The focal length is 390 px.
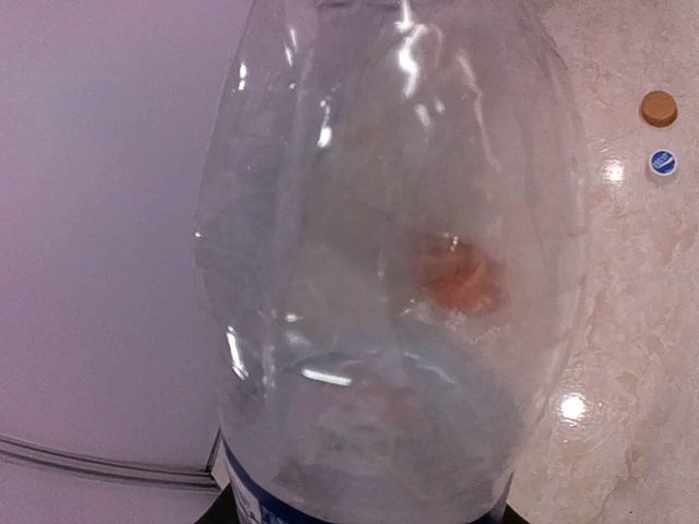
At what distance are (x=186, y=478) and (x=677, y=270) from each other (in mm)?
791

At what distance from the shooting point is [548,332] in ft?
0.97

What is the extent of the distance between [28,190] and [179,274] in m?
0.29

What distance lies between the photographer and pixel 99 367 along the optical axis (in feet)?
1.69

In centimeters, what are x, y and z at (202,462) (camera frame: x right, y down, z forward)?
(-29.0, 39.0, 64.8)

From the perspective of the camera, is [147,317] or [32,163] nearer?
[32,163]

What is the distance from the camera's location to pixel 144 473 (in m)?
0.55

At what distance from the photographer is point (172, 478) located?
57.8 cm

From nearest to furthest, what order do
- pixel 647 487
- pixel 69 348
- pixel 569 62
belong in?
1. pixel 647 487
2. pixel 569 62
3. pixel 69 348

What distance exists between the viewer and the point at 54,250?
457 millimetres

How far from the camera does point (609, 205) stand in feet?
1.00

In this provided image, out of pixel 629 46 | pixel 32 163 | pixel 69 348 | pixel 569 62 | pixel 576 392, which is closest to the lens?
pixel 576 392

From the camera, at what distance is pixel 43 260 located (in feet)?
1.47

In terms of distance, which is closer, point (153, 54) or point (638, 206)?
point (638, 206)

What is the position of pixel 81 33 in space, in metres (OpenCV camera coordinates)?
(-0.422, -0.359, 0.424)

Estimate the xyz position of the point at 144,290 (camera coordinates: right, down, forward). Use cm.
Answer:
(-33.1, 4.5, 55.9)

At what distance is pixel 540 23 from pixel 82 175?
0.70 m

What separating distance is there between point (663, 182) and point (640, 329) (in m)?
0.14

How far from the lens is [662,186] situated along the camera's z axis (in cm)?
26.8

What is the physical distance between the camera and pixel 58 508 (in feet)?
1.18

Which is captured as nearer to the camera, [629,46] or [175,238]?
[629,46]

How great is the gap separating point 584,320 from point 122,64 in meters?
0.70

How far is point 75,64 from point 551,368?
2.388 feet
